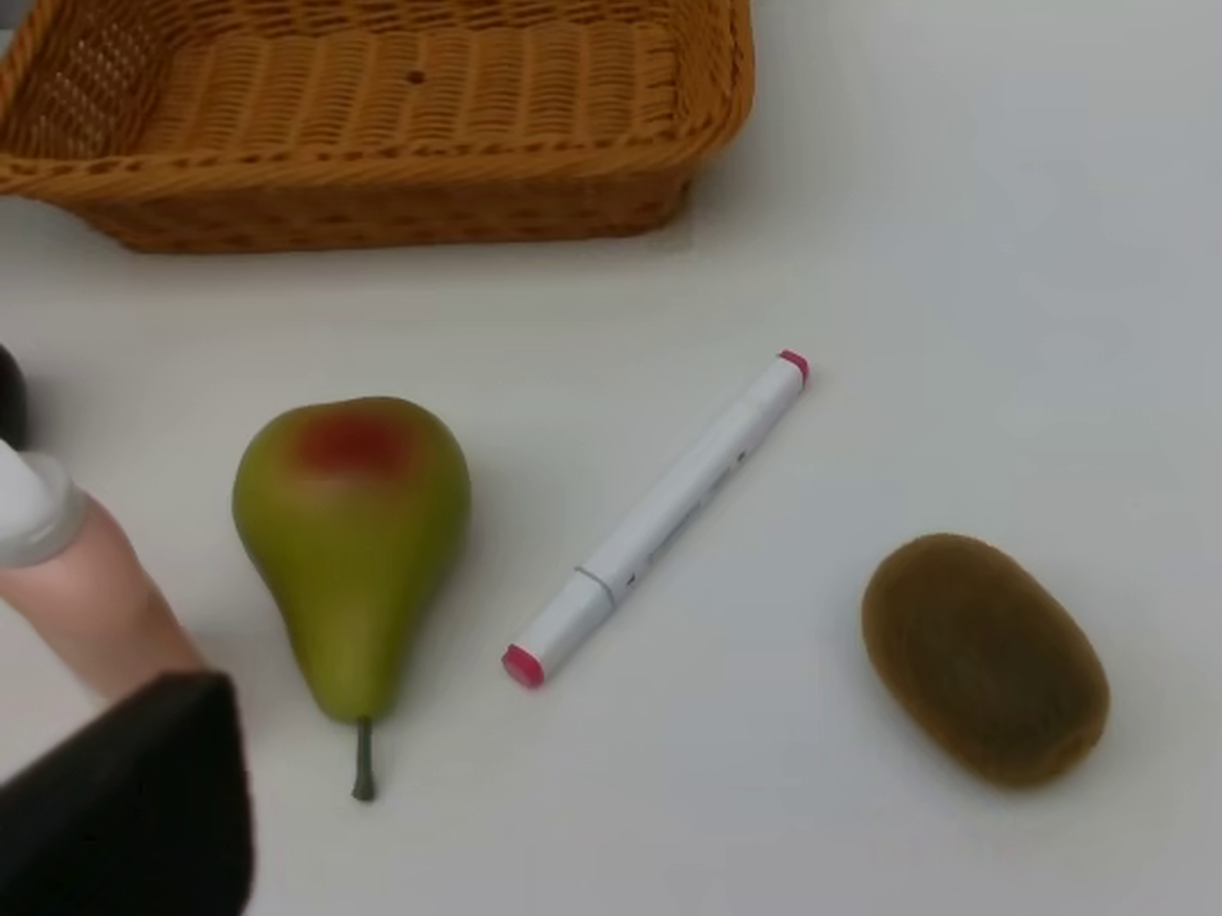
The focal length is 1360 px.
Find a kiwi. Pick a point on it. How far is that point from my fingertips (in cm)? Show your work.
Where the fingertips would meet: at (778, 733), depth ≈ 12.0 cm
Kiwi: at (976, 649), depth ≈ 37.6 cm
Ahead = object depth − fingertip depth = 37.6 − 12.0 = 25.6 cm
Right of the fingertips ≈ 6.4 cm
Down from the fingertips ≈ 4.3 cm
Distance = √(ahead² + right² + down²) = √(25.6² + 6.4² + 4.3²) = 26.7 cm
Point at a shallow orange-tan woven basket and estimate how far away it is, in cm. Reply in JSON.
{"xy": [470, 64], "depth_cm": 63.3}
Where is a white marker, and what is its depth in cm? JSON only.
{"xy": [617, 565], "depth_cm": 43.3}
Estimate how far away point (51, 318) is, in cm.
53.8
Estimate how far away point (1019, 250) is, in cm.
53.8
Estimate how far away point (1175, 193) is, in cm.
55.4
